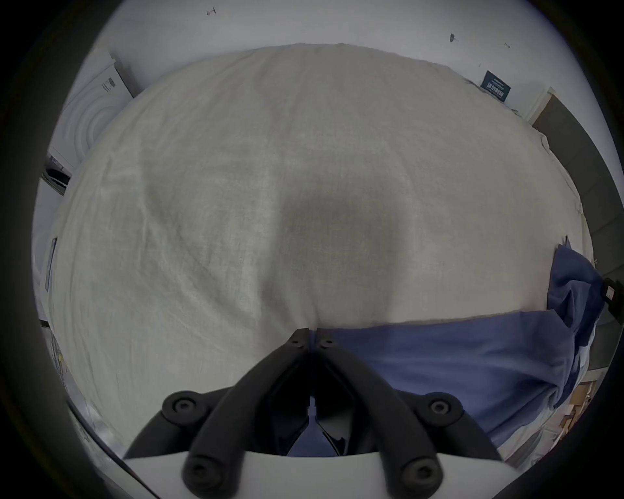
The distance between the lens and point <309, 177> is 148 millimetres.
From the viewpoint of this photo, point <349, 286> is 123 millimetres away.
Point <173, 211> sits 143 millimetres from the camera.
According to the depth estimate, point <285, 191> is 144 millimetres from the camera.
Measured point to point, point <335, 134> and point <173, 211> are 179 millimetres apart.
